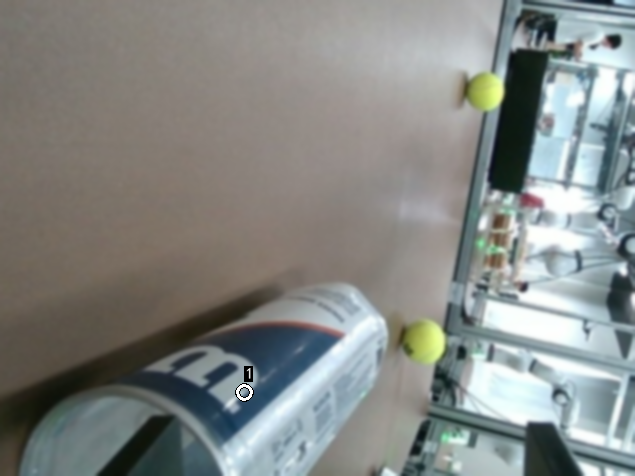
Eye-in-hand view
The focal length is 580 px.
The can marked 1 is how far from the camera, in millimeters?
Around 199 millimeters.
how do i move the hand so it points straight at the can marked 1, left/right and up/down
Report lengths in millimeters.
Left 40 millimeters, up 5 millimeters.
